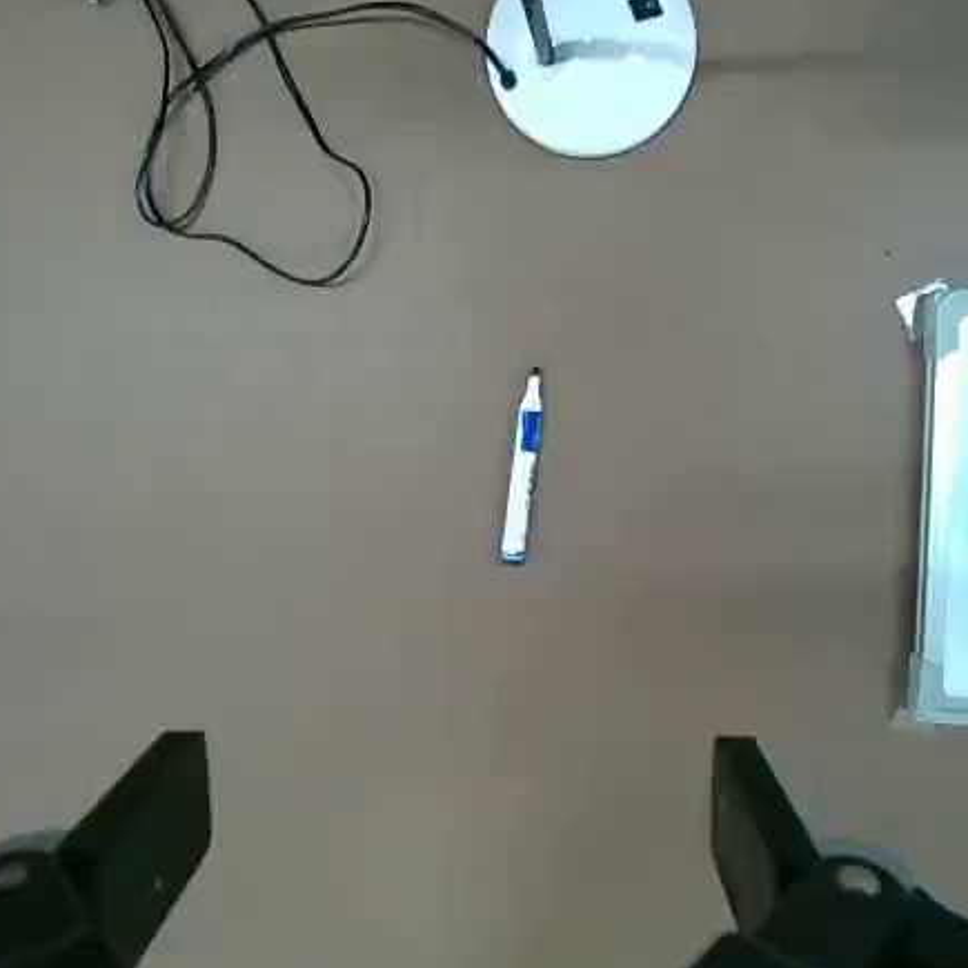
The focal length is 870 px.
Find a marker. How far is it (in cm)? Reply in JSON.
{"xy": [521, 468], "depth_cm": 59.4}
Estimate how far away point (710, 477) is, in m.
0.599
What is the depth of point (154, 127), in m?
0.595
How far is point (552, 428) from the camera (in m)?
0.600
